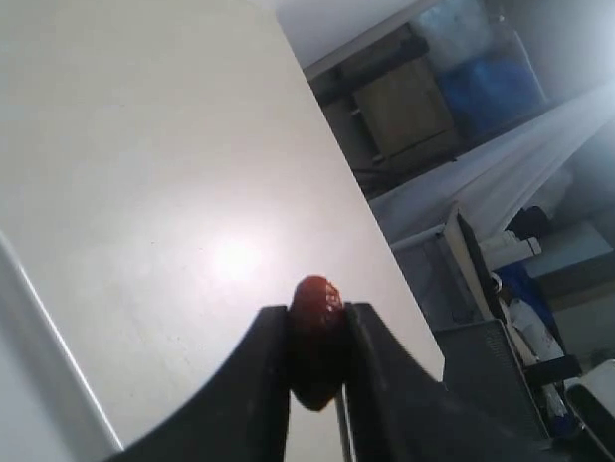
Is pixel <571, 108> located more distant from the camera compared to pixel <426, 140>? Yes or no?
=> No
Okay, pixel <527, 164> versus pixel <541, 424>: which one's closer to the camera?
=> It looks like pixel <541, 424> is nearer.
Estimate how far from the lens pixel <441, 176> is. Use metres.
=> 2.28 meters or so.
Report the depth value at pixel <241, 166>. Use metres.
=> Maybe 0.52 meters.
Along the viewing direction, how far away is pixel <582, 304> in metres?
=> Roughly 3.63 meters.
